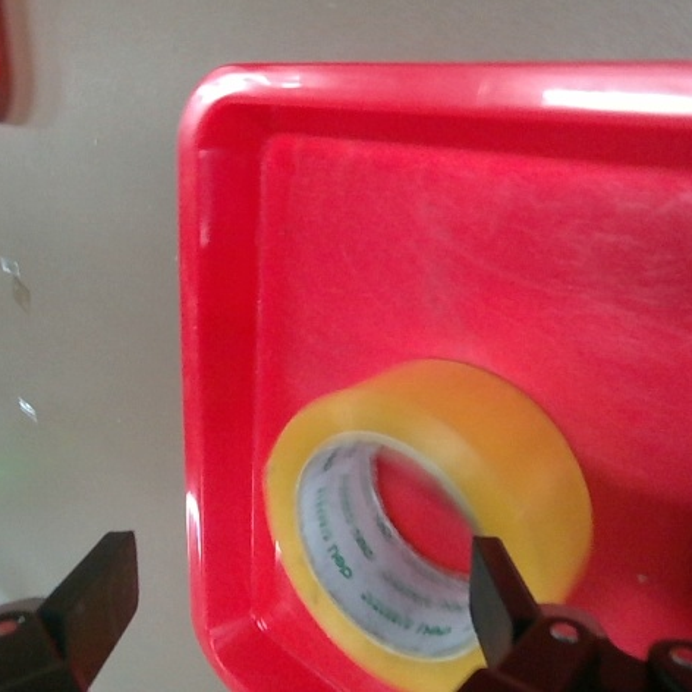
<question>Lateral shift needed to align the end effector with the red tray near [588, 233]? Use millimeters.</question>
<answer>right by 85 mm</answer>
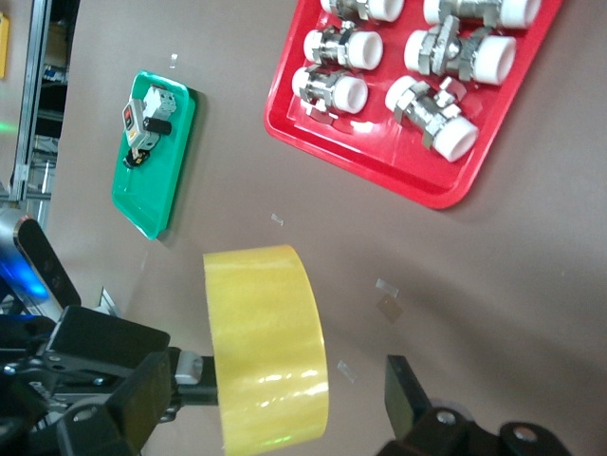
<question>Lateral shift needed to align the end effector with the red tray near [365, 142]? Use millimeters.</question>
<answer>right by 91 mm</answer>
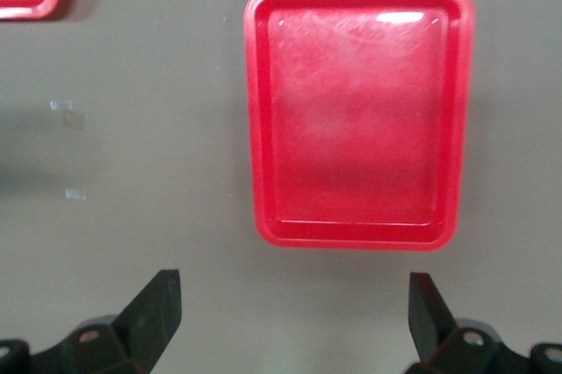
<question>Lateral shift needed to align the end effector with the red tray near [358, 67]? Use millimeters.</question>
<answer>right by 56 mm</answer>
